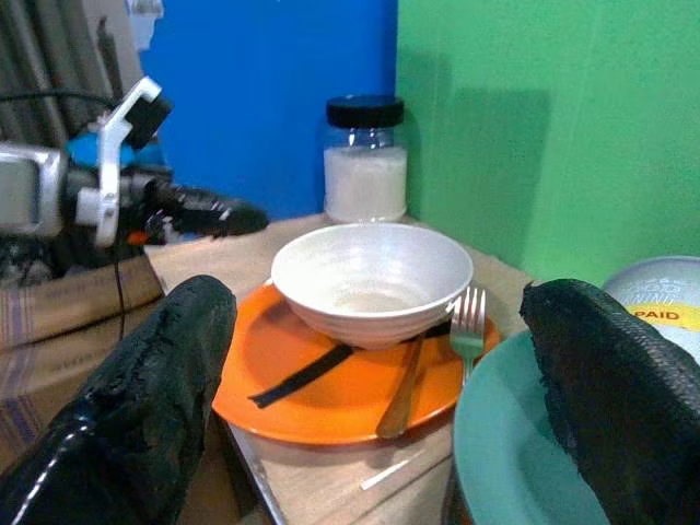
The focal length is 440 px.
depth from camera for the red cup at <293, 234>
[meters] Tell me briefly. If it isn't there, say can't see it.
can't see it

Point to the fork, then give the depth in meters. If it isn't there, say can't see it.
<469, 324>, 0.333 metres

